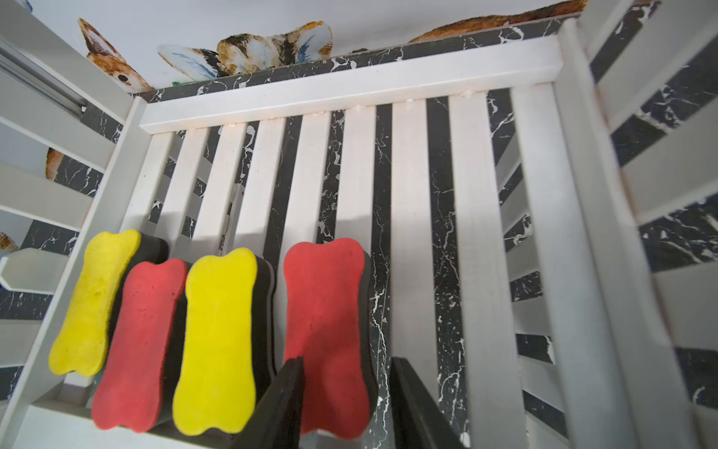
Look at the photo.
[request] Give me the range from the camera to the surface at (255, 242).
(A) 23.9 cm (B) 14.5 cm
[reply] B
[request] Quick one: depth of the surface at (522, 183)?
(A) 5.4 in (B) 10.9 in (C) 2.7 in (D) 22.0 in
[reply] A
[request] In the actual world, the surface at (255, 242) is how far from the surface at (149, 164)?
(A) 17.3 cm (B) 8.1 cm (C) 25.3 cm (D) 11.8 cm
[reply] D
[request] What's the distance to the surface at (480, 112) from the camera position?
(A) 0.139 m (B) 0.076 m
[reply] A
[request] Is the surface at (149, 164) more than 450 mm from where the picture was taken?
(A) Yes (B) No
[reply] B
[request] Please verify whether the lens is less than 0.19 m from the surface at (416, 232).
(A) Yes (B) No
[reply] A
